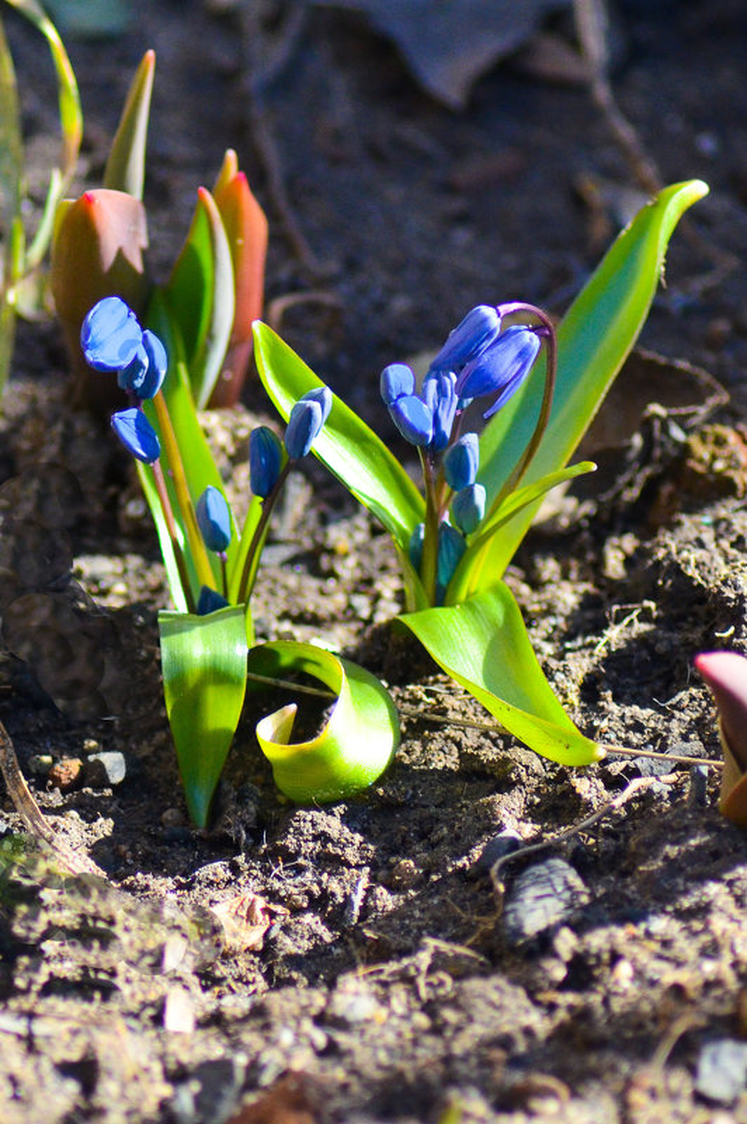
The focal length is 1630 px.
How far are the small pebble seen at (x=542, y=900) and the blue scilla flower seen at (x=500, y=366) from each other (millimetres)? 86
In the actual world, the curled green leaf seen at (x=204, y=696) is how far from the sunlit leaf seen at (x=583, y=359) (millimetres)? 95
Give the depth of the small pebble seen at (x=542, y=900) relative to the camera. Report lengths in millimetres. 251
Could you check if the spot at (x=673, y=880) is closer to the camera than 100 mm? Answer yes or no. No
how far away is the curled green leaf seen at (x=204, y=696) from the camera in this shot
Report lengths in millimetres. 279
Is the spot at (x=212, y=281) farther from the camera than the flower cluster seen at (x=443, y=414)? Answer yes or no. Yes
